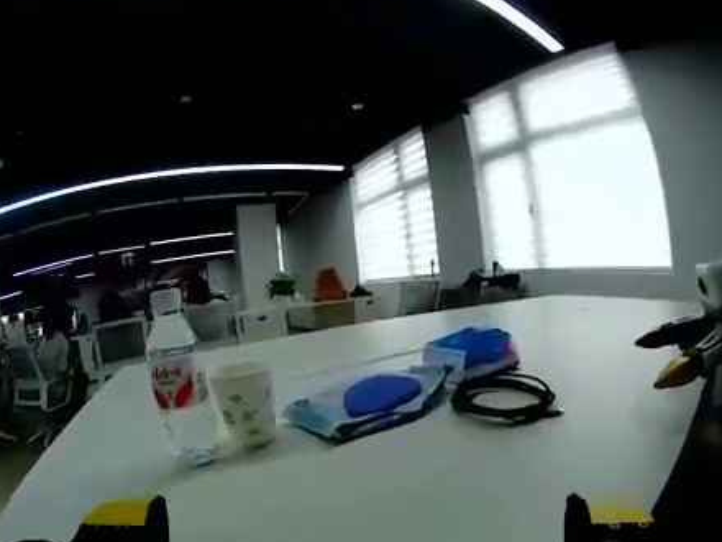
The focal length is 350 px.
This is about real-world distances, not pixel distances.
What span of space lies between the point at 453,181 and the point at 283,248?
12.186 feet

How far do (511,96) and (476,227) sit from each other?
1420 millimetres

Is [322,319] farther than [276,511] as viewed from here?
Yes

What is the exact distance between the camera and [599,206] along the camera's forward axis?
2185mm

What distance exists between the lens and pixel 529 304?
1.511 meters

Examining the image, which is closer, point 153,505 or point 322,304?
point 153,505

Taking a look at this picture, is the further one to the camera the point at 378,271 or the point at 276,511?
the point at 378,271

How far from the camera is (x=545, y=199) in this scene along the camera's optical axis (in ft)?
8.703

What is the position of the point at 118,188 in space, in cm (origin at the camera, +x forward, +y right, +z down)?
(418.6, -358.1, -142.8)

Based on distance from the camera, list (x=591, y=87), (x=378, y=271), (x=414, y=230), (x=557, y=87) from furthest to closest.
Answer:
1. (x=378, y=271)
2. (x=414, y=230)
3. (x=557, y=87)
4. (x=591, y=87)

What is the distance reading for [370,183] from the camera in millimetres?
5049

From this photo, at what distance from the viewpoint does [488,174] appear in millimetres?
3231

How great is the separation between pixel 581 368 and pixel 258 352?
83.6cm

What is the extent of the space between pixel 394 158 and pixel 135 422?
4535 millimetres

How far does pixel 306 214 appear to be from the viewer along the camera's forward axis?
636.4cm

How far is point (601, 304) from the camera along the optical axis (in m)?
1.250

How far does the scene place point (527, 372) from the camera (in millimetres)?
490

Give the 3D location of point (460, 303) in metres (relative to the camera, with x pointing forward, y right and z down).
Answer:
(2.934, 0.864, 0.265)

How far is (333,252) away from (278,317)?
257.8cm

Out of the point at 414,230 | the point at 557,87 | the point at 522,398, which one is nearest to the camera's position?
the point at 522,398

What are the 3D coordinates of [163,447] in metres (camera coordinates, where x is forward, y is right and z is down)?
(0.325, -0.241, 0.196)

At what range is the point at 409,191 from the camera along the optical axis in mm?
4274

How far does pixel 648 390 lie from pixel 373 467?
373 millimetres
